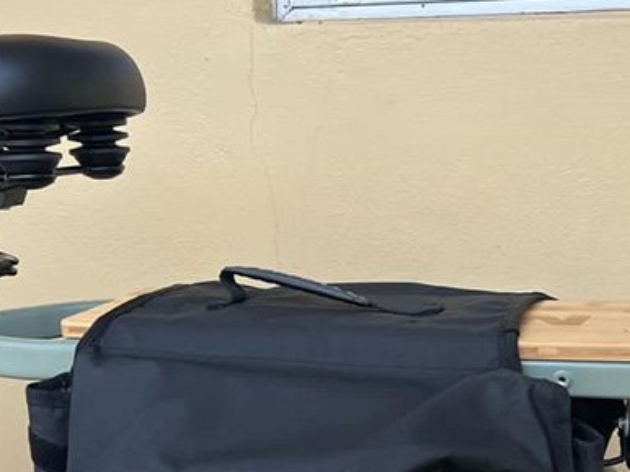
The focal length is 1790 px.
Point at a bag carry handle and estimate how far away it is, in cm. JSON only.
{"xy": [306, 288], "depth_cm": 139.1}
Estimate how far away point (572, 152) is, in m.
1.723
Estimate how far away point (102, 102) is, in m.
1.454
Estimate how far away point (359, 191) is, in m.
1.800
